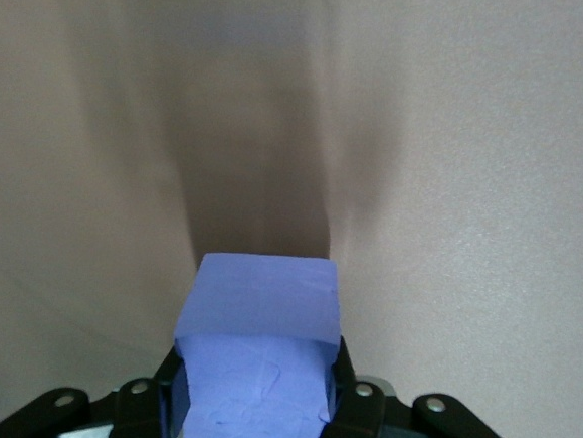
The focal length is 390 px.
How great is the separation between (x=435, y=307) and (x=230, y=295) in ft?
0.335

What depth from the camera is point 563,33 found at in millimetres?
139

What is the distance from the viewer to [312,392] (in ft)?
0.451

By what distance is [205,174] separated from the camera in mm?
189

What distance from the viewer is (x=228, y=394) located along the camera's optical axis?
139 millimetres

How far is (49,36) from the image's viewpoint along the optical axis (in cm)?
18.0

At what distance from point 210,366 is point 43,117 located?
15.6 cm

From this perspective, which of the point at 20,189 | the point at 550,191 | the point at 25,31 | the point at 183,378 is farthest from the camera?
the point at 20,189

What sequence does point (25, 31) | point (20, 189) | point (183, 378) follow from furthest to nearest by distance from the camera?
point (20, 189), point (25, 31), point (183, 378)

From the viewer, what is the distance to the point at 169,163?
0.627ft

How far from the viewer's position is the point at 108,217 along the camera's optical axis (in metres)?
0.211

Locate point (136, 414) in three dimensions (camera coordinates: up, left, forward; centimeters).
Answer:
(-5.0, 4.0, 9.9)

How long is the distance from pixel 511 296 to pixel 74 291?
242 millimetres

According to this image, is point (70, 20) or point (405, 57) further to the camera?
point (70, 20)

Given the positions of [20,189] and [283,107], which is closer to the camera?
[283,107]

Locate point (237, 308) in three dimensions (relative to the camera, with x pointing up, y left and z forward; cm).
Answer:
(-3.3, 2.0, 14.3)

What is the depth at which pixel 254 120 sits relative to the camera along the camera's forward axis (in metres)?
0.174

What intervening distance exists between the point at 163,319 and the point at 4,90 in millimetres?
148

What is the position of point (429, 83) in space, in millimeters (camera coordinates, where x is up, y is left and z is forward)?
(54, -55, 154)

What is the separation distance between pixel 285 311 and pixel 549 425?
163 millimetres

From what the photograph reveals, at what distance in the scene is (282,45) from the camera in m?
0.160

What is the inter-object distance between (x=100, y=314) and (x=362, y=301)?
0.162m

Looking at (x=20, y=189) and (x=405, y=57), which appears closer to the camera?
(x=405, y=57)
